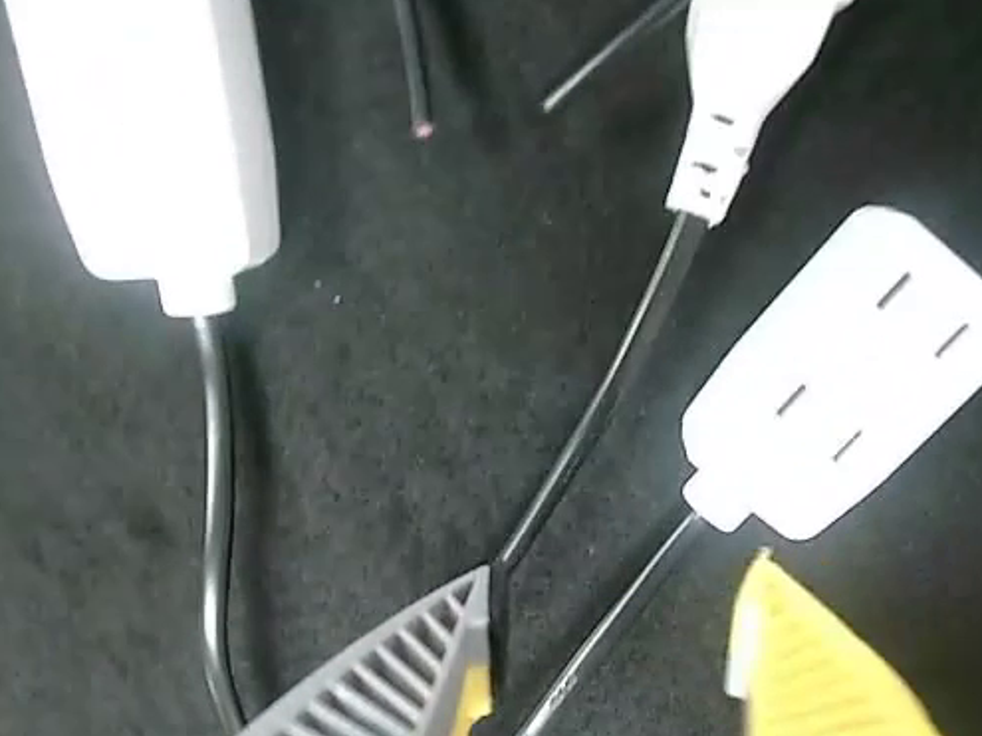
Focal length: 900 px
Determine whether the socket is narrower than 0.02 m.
no
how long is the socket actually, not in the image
0.06 m
